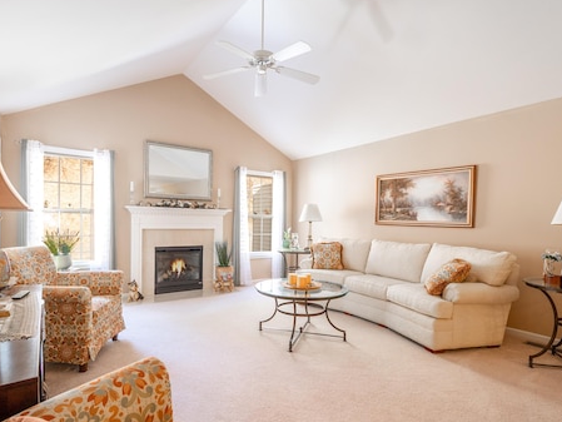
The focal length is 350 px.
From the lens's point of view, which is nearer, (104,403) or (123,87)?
(104,403)

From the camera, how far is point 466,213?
4.42m

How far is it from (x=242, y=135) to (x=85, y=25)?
3742mm

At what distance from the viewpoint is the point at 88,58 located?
11.2 feet

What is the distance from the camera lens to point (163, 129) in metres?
5.47

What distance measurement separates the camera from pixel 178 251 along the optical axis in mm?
5558

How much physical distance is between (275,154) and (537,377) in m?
5.12

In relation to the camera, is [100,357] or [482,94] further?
[482,94]

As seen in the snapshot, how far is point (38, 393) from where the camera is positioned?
115cm

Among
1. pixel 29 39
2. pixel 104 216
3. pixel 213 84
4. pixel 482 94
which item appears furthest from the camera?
pixel 213 84

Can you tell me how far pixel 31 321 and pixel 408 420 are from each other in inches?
89.4

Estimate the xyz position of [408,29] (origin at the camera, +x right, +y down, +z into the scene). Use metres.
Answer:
(1.22, -1.75, 3.59)

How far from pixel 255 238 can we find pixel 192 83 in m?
2.92

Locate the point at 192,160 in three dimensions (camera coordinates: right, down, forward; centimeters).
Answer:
(-148, -81, 576)

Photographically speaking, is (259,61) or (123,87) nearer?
(259,61)

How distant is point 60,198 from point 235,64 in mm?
3060

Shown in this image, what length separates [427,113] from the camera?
4.58m

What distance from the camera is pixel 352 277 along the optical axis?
4546 millimetres

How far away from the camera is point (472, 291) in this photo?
3.40m

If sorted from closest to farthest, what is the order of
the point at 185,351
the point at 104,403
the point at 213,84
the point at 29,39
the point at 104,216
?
the point at 104,403, the point at 29,39, the point at 185,351, the point at 104,216, the point at 213,84

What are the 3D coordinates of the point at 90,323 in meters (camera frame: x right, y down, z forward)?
(-1.53, 0.91, 2.70)

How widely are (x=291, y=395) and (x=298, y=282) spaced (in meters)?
1.23

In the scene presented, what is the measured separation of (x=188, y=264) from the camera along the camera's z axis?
5680 mm
